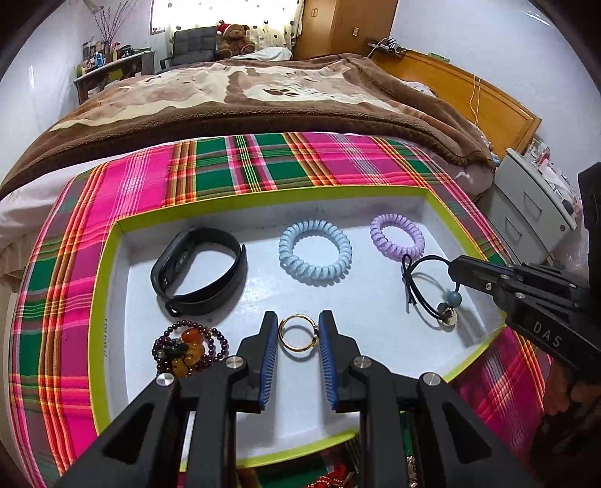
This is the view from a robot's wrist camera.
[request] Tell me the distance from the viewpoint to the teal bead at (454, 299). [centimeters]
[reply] It's roughly 14.9 cm from the lens.
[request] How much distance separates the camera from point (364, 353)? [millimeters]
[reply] Roughly 129 mm from the viewpoint.
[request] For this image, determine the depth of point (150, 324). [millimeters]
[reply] The camera is 120 mm from point (150, 324).
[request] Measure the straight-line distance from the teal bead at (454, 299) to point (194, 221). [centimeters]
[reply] Close to 20.4 cm.
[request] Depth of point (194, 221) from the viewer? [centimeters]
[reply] About 14.9 cm.
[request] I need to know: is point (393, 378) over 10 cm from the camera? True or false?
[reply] false
